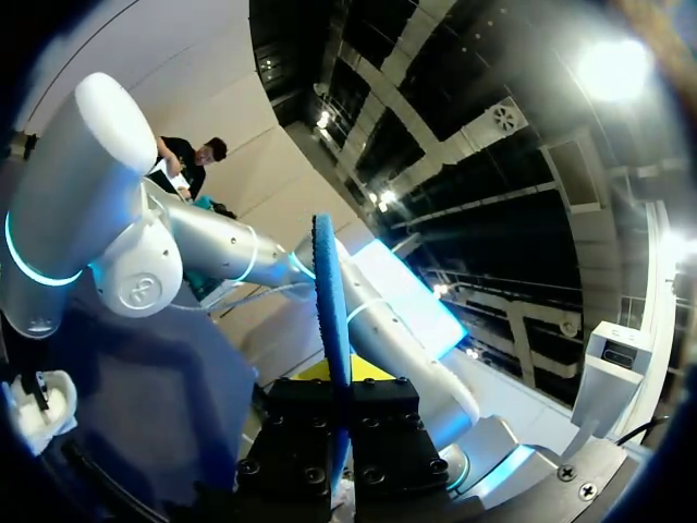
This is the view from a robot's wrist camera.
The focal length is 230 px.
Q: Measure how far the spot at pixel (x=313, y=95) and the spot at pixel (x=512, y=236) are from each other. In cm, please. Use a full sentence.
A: The real-world distance between the spot at pixel (x=313, y=95) and the spot at pixel (x=512, y=236) is approximately 702.5 centimetres.
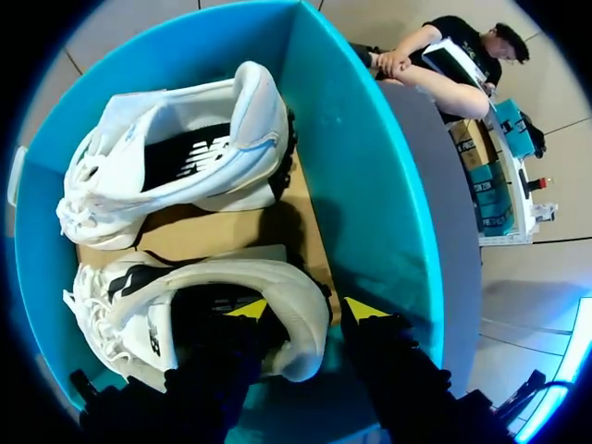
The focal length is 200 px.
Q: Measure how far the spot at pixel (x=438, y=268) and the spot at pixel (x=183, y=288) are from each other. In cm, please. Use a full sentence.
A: The real-world distance between the spot at pixel (x=438, y=268) and the spot at pixel (x=183, y=288) is approximately 13.0 centimetres.
